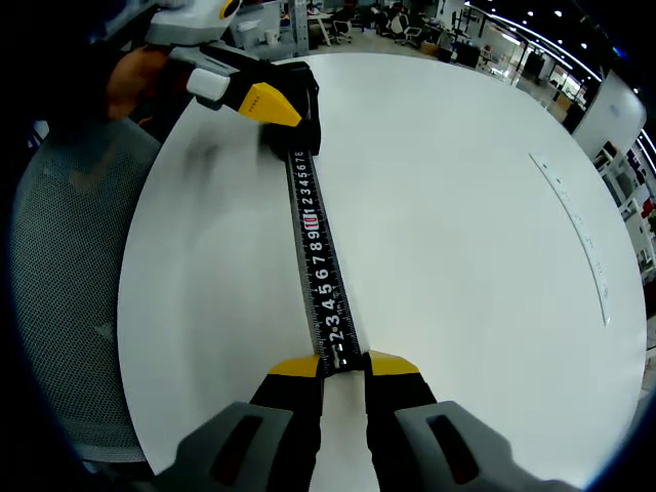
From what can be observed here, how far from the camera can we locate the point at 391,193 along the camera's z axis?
0.578ft

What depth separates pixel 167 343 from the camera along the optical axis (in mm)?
123

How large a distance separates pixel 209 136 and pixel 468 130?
1.172 ft

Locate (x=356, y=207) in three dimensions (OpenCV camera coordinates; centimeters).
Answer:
(1.6, -3.5, 17.0)

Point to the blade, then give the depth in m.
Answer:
(313, 236), 0.146 m

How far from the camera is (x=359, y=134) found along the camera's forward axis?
211 millimetres

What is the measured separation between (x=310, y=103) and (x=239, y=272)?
14.9 cm

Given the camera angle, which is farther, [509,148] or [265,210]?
[509,148]

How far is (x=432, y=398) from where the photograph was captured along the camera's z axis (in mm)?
62

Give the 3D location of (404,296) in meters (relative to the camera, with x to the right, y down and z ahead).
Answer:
(0.046, 0.030, 0.140)

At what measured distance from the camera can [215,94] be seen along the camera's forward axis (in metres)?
0.118

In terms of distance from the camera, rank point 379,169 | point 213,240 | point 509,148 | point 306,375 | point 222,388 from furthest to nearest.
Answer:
point 509,148 > point 379,169 > point 213,240 > point 222,388 > point 306,375

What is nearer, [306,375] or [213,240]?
[306,375]

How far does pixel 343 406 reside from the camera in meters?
0.111

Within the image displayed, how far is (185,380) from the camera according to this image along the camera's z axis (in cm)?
11.2

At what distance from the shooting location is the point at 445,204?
17.2 cm

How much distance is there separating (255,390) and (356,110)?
1.009 feet

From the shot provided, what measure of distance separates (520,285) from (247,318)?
0.733ft
